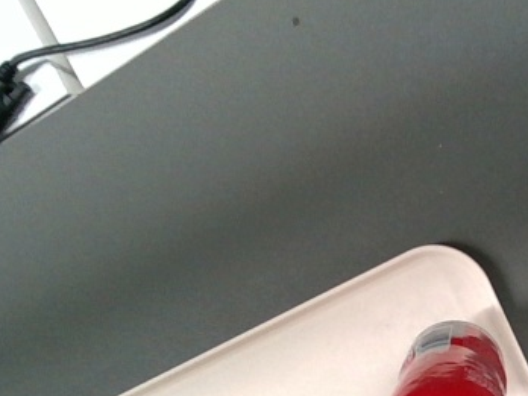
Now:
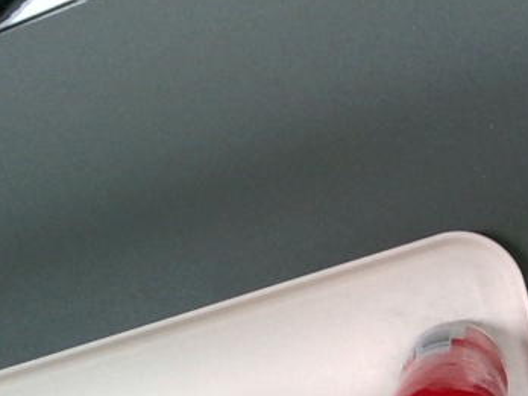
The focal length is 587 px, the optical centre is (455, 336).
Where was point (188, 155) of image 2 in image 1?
[184, 214]
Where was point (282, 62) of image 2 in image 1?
[250, 120]
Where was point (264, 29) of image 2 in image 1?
[229, 93]
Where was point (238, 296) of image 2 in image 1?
[247, 331]
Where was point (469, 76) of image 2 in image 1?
[414, 104]
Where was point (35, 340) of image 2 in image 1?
[85, 393]
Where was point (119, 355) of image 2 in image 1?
out of view
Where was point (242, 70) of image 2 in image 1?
[216, 133]
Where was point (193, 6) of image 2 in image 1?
[166, 84]
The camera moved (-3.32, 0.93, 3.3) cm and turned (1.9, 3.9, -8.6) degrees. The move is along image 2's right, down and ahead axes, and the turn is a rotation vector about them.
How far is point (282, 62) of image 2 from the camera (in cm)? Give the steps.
Same point in image 1: (250, 120)
Lens distortion: small
Without the rotation = (250, 120) rotated by (-1.9, -3.9, 8.6) degrees = (241, 105)
Disparity in y = 105 - 62 = 43 px
Pixels from centre = 105 - 336 = -231 px
Depth = (focal length * move down - pixels from centre * move ahead) / disparity = (587 * 0.93 - (-231) * 3.3) / 43 = (545.91 - (-762.3)) / 43 = 1308.21 / 43 = 30.4 cm
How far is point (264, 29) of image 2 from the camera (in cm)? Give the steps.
Same point in image 1: (229, 93)
Lens distortion: small
Without the rotation = (229, 93) rotated by (-1.9, -3.9, 8.6) degrees = (224, 75)
Disparity in y = 75 - 29 = 46 px
Pixels from centre = 75 - 336 = -261 px
Depth = (focal length * move down - pixels from centre * move ahead) / disparity = (587 * 0.93 - (-261) * 3.3) / 46 = (545.91 - (-861.3)) / 46 = 1407.21 / 46 = 30.6 cm
